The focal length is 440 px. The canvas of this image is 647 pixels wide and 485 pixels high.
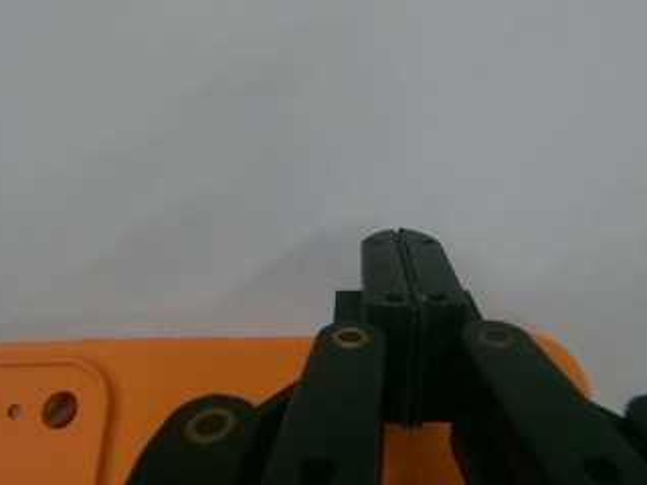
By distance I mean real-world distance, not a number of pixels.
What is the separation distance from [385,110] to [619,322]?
90 mm

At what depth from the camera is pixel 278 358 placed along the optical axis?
92 mm

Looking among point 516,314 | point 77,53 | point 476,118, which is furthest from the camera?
point 77,53

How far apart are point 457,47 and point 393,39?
0.022m

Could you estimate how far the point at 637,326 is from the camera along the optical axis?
0.108 m

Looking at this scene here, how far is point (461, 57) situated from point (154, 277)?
0.387ft

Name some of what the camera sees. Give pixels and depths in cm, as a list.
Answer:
- flat orange phone case (73,399): 10.4 cm

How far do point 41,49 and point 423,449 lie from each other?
0.571 feet

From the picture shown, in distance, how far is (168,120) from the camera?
0.142 metres

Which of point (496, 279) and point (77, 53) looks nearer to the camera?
point (496, 279)

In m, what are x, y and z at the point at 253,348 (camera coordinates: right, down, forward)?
(-0.014, 0.022, 0.093)

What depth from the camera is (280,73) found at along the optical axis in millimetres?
145

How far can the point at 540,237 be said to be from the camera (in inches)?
4.68

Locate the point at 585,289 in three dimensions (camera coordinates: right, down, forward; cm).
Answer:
(7.0, 1.3, 11.3)

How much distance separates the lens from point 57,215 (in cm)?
13.3

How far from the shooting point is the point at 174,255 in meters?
0.126

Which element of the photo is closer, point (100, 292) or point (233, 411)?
point (233, 411)

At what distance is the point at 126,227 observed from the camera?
0.427ft
